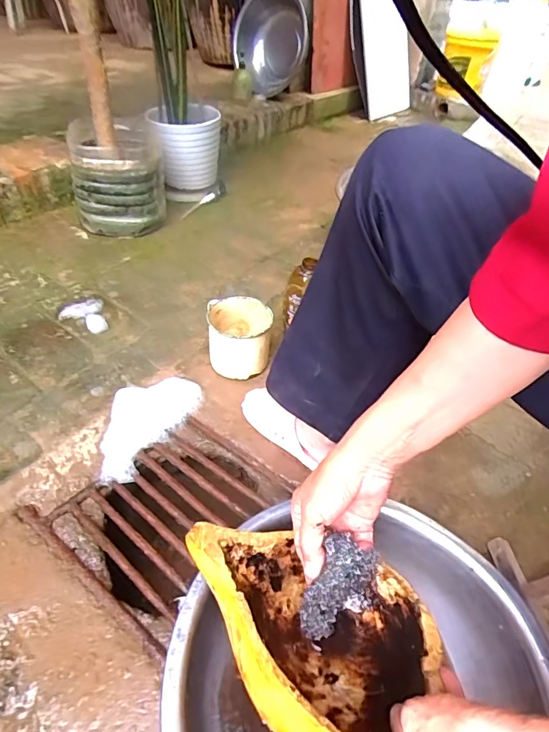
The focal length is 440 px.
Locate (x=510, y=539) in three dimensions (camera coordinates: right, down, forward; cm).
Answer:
(32.8, 24.1, 61.0)

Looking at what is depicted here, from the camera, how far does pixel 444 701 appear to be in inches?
11.59

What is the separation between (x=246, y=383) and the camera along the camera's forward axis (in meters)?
0.784

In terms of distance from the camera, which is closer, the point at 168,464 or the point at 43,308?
the point at 168,464

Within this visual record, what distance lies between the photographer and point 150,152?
106.6 cm

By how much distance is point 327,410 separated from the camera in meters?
0.561

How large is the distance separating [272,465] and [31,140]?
1188mm

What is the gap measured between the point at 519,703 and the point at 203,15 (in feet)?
8.302

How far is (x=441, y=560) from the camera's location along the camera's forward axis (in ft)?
1.622

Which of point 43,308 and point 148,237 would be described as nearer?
point 43,308

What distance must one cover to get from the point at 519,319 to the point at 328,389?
281 millimetres

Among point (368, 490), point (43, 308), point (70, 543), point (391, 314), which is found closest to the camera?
point (368, 490)

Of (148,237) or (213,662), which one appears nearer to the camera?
(213,662)

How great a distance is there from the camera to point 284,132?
1777 millimetres

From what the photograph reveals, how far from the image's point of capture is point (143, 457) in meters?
0.667

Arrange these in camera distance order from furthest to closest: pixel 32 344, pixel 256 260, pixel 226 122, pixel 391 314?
pixel 226 122
pixel 256 260
pixel 32 344
pixel 391 314

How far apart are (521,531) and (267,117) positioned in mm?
1616

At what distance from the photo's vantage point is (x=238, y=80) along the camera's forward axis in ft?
5.785

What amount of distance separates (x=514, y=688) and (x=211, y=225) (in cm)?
112.8

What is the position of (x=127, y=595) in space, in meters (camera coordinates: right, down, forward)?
(-0.181, 0.281, 0.539)

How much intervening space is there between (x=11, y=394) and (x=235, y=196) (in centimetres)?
89.1

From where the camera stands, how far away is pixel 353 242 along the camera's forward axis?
1.366 ft

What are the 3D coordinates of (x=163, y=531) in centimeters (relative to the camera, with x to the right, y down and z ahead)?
(-14.7, 22.1, 58.4)
